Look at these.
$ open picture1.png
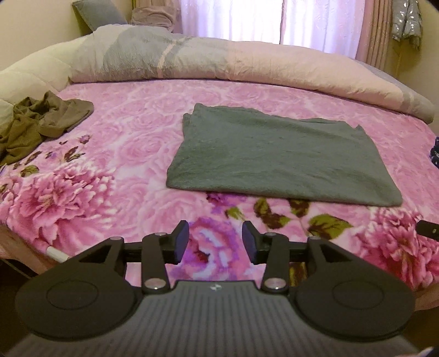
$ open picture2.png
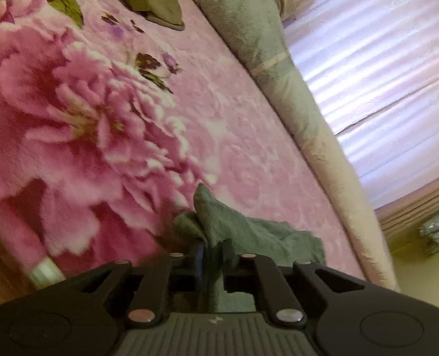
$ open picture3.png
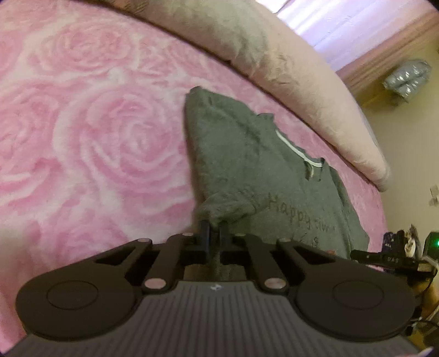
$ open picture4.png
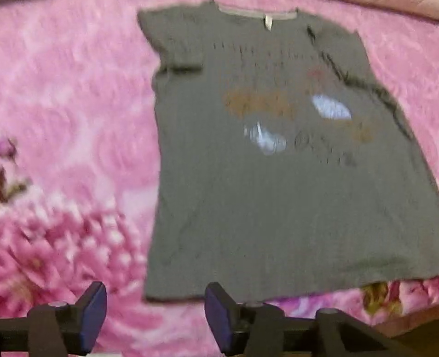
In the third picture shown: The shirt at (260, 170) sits 24.0 centimetres from the camera.
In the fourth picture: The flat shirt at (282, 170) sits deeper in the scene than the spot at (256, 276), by 8.0 centimetres.
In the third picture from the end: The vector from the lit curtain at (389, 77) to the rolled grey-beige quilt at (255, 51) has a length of 139.1 centimetres.
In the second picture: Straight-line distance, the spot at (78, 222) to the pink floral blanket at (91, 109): 9.1 centimetres.
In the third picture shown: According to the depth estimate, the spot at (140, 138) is 17.0 centimetres from the camera.
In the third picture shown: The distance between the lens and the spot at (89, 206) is 12.1 centimetres.
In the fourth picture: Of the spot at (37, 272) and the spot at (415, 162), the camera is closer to the spot at (37, 272).
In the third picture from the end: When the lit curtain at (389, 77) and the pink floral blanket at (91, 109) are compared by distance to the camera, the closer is the pink floral blanket.
